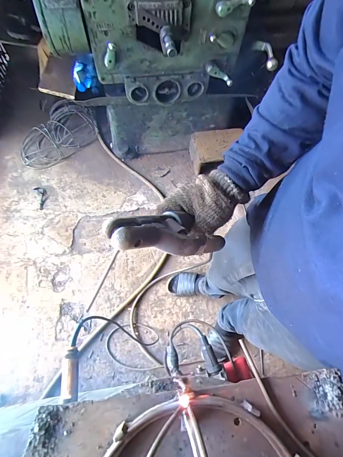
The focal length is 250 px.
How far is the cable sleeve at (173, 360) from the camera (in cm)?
76.0
